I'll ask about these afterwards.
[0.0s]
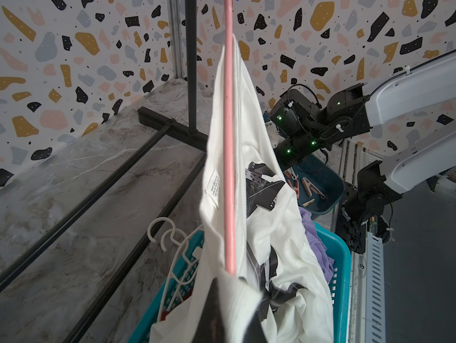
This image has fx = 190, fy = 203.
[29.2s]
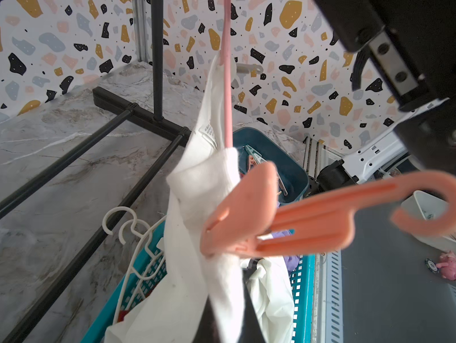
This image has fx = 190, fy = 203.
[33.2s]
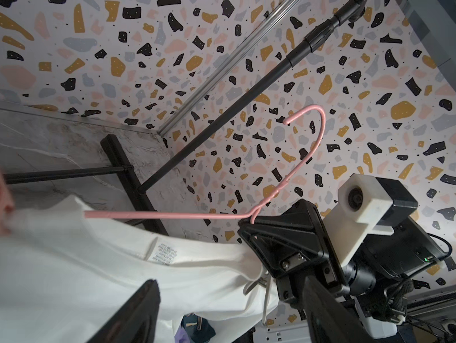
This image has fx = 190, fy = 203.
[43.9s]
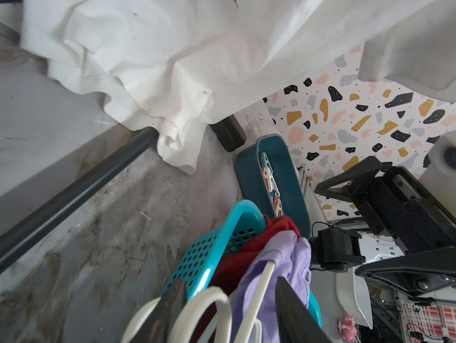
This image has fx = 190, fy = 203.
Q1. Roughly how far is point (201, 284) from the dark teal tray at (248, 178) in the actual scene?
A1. 9.3 inches

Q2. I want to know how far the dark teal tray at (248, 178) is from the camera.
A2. 14.7 inches

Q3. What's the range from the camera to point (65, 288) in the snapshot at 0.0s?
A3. 13.4 inches

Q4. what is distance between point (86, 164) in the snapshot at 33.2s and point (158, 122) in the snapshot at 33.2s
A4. 16.0 inches

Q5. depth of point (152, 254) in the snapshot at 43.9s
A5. 9.2 inches

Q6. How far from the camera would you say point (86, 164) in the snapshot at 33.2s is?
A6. 20.8 inches

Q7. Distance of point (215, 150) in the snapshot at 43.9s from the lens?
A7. 14.4 inches

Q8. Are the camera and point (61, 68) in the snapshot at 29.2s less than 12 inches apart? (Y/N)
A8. N

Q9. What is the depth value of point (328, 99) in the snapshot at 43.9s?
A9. 22.8 inches

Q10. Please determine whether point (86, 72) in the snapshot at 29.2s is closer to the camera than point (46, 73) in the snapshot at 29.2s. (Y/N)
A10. N

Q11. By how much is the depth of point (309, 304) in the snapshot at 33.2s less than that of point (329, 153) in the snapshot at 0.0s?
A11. 23.2 inches

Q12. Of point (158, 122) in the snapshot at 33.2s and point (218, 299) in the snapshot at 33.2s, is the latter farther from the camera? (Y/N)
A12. N

